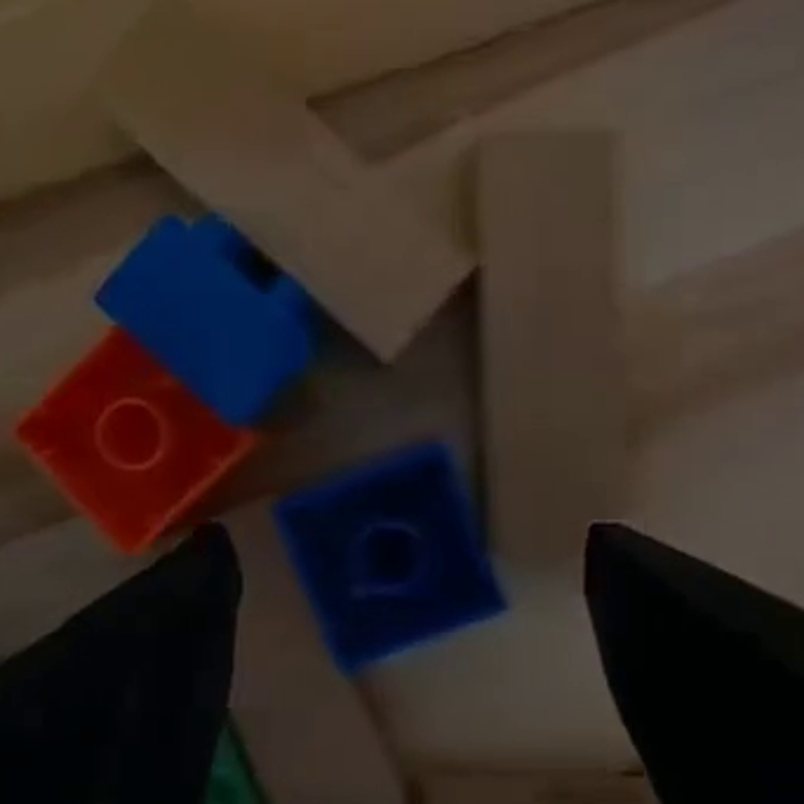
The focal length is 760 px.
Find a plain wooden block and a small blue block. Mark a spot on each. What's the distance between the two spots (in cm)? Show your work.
Plain wooden block: at (226, 130), depth ≈ 13.6 cm
Small blue block: at (377, 530), depth ≈ 13.7 cm
Difference in the image plane ≈ 7.7 cm
Depth difference = 13.7 - 13.6 = 0.1 cm
Total distance = sqrt(difference in the image plane^2 + depth difference^2) = sqrt(7.7^2 + 0.1^2) = 7.7 cm
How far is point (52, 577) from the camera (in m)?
0.161
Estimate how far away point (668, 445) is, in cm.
15.3
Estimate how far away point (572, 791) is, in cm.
15.6
